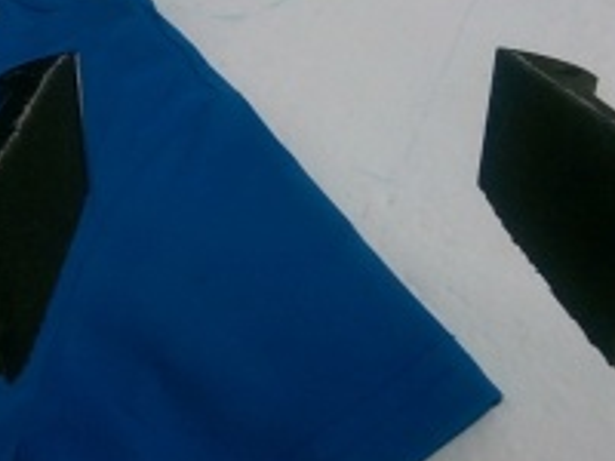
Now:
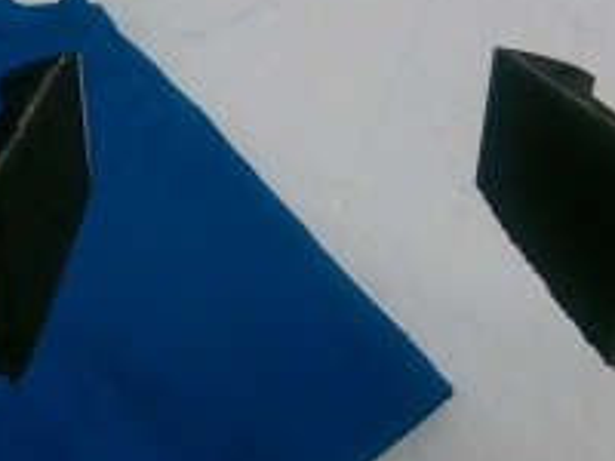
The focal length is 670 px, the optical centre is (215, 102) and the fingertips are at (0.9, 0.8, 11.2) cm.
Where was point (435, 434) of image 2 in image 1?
[482, 440]
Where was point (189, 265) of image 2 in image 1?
[230, 257]
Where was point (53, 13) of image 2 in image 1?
out of view
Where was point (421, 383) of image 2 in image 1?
[468, 388]
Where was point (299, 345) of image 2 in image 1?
[344, 344]
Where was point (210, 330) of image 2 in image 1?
[251, 324]
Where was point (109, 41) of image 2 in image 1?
[148, 21]
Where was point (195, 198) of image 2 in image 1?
[236, 187]
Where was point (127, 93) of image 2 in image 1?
[167, 76]
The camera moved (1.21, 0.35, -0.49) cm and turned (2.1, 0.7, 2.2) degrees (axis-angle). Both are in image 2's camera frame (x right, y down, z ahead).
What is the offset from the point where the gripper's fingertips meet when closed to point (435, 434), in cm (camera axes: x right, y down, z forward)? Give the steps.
Same point in image 1: (482, 440)
Lens distortion: small
Without the rotation = (482, 440) rotated by (-2.1, -0.7, -2.2) degrees = (491, 459)
Shift in x = 491 - 435 = 56 px
Pixels from centre = 491 - 215 = 276 px
Depth = (focal length · move right - pixels from centre · move ahead) / shift = (670 · 1.21 - 276 · (-0.49)) / 56 = (810.7 - (-135.24)) / 56 = 945.94 / 56 = 16.9 cm
Right of the camera = (x - centre x) · depth / focal length = (435 - 215) · 16.9 / 670 = 5.5 cm
Down from the camera = (y - centre y) · depth / focal length = (434 - 102) · 16.9 / 670 = 8.4 cm
Offset = (right, down, depth) - fingertips = (5.5, 8.4, 16.9) - (0.9, 0.8, 11.2) = (4.6, 7.6, 5.7) cm
Between the fingers? no
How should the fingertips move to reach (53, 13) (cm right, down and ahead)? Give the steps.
Same point in image 1: out of view, so can't triangulate
Depth by eye ≈ 28.7 cm
Right of the camera = (x - centre x) · depth / focal length = (53 - 215) · 28.7 / 670 = -6.9 cm
Down from the camera = (y - centre y) · depth / focal length = (13 - 102) · 28.7 / 670 = -3.8 cm
Offset = (right, down, depth) - fingertips = (-6.9, -3.8, 28.7) - (0.9, 0.8, 11.2) = (-7.8, -4.6, 17.5) cm
Between the fingers? no
